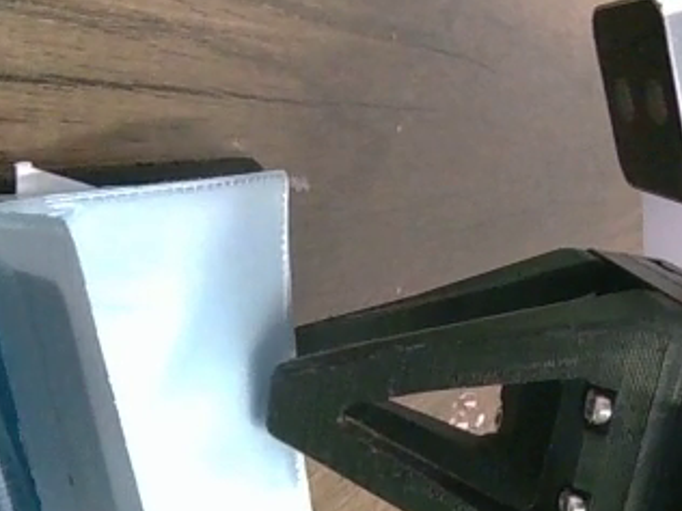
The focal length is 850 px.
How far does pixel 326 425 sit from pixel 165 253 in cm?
4.6

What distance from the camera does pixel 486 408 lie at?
31.5 cm

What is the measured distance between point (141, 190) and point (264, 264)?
35mm

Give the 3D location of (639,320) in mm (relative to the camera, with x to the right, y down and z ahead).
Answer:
(55, 12, 150)

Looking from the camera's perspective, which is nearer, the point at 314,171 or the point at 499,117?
the point at 314,171

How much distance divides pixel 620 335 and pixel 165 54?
10.3 centimetres

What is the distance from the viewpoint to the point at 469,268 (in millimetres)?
313

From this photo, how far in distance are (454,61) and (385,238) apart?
85mm

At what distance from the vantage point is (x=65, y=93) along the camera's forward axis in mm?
152

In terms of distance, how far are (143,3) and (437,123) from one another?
139 millimetres

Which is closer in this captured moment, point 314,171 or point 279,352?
point 279,352

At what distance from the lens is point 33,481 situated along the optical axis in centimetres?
12.2

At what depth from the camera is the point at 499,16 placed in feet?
1.144

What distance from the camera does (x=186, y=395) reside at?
6.16 inches

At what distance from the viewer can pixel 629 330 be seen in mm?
150

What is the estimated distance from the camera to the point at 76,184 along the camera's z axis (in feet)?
0.494

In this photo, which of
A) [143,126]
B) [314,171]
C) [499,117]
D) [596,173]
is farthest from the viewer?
[596,173]

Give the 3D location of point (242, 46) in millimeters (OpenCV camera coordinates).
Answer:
(-21, -46, 196)

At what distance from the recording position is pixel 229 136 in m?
0.190

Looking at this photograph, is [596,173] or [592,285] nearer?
[592,285]

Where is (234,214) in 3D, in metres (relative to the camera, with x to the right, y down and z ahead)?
(-0.020, -0.008, 0.168)

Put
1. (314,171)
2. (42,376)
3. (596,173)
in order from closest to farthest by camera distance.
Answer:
(42,376), (314,171), (596,173)
